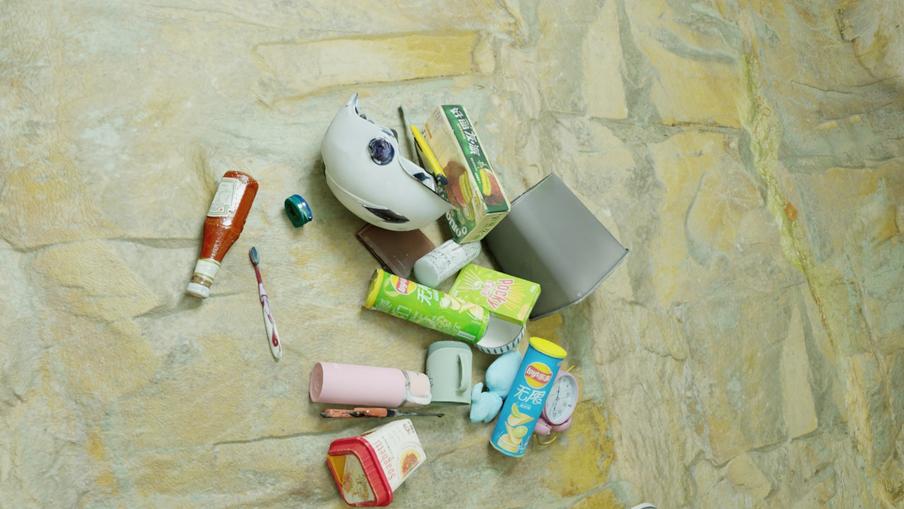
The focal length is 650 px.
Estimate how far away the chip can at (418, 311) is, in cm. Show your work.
Edge pixels: (368, 287), (486, 327)
Real size across the line of sight ≈ 22.1 cm
Apparent size = √((486 - 368)² + (327 - 287)²) = 125 px
Distance from the camera = focal length × real size / apparent size = 650 × 22.1 / 125 = 114.9 cm
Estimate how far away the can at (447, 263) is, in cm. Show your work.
Edge pixels: (420, 283), (478, 241)
Real size across the line of sight ≈ 13.4 cm
Apparent size = √((478 - 420)² + (283 - 241)²) = 72 px
Distance from the camera = focal length × real size / apparent size = 650 × 13.4 / 72 = 121.0 cm
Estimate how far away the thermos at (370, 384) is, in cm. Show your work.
Edge pixels: (309, 381), (430, 390)
Real size across the line of sight ≈ 20.1 cm
Apparent size = √((430 - 309)² + (390 - 381)²) = 121 px
Distance from the camera = focal length × real size / apparent size = 650 × 20.1 / 121 = 108.0 cm
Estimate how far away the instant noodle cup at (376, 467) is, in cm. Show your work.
Edge pixels: (334, 481), (424, 452)
Real size across the line of sight ≈ 15.3 cm
Apparent size = √((424 - 334)² + (481 - 452)²) = 95 px
Distance from the camera = focal length × real size / apparent size = 650 × 15.3 / 95 = 104.7 cm
